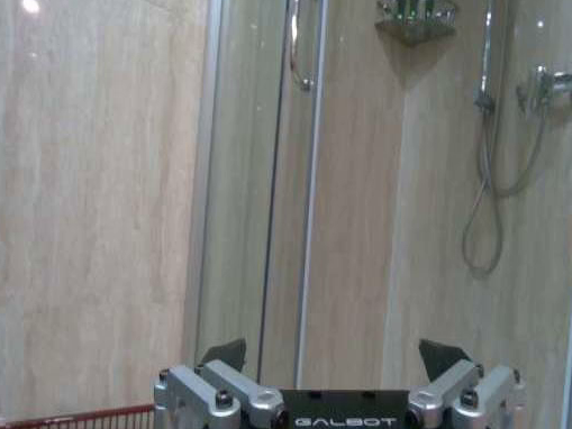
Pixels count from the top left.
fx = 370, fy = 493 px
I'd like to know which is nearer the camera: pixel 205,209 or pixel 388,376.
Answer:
Pixel 205,209
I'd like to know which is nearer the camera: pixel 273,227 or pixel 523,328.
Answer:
Pixel 273,227
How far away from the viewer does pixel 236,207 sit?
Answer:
1.129 metres
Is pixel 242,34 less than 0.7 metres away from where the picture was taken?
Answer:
No
